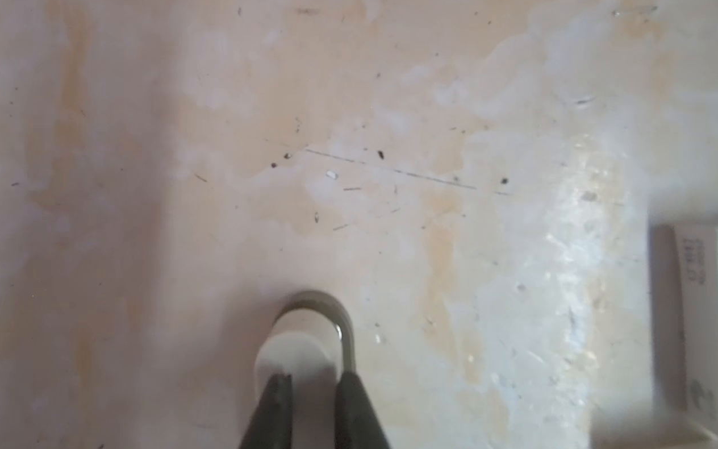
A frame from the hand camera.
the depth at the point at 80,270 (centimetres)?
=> around 13.5 cm
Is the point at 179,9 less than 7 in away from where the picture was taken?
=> yes
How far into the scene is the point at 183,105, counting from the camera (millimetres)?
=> around 130 mm
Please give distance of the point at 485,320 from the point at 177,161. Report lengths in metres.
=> around 0.117 m
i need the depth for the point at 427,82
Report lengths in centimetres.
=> around 12.9 cm
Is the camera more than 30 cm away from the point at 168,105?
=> no
